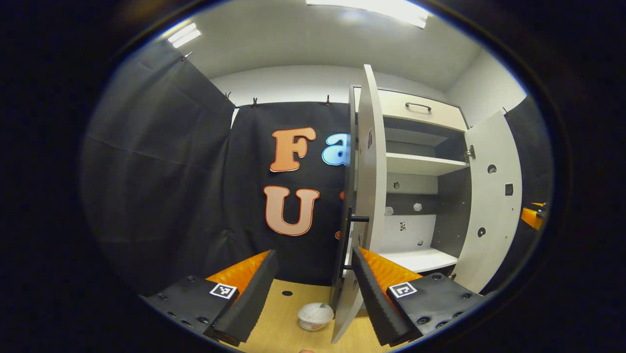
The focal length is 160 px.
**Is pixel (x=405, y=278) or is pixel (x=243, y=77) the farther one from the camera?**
pixel (x=243, y=77)

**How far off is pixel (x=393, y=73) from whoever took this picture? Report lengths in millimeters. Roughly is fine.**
1429

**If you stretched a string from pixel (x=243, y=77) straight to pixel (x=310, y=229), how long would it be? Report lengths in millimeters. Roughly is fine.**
2282

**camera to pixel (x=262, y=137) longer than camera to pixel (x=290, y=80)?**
nope

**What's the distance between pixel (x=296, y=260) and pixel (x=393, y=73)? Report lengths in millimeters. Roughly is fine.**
2383

